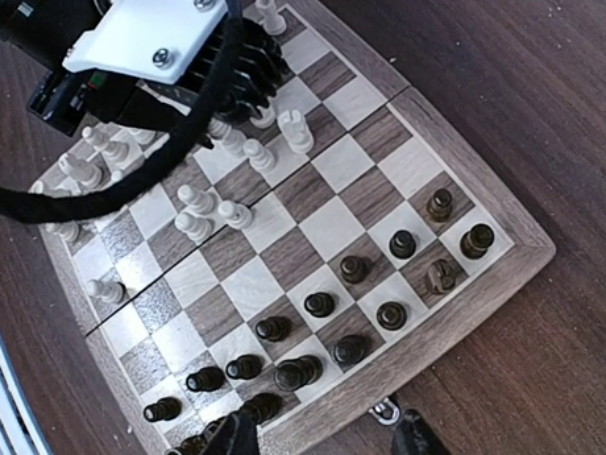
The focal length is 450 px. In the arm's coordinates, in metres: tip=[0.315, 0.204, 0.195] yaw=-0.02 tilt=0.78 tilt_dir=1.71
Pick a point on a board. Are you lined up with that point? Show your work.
Board: at (331, 203)
Where the gripper would land if lowered vertically: (367, 380)
Offset right in the picture ≈ -0.018 m
Offset up in the picture ≈ 0.106 m
Picture right, in the arm's axes = (cos(yaw), sin(yaw)) = (cos(-0.02), sin(-0.02)) = (1.000, -0.020)
Picture up, in the arm's axes = (-sin(yaw), cos(yaw)) = (0.020, 1.000)
Move = offset right × picture right + offset up × picture up = -0.018 × (1.000, -0.020) + 0.106 × (0.020, 1.000) = (-0.016, 0.106) m
Target = tip + move = (0.315, 0.204) + (-0.016, 0.106) = (0.299, 0.310) m
Length of the move = √((-0.016)² + 0.106²) = 0.107 m
Lined up (within 0.02 m)? 0.107 ≥ 0.02, so no
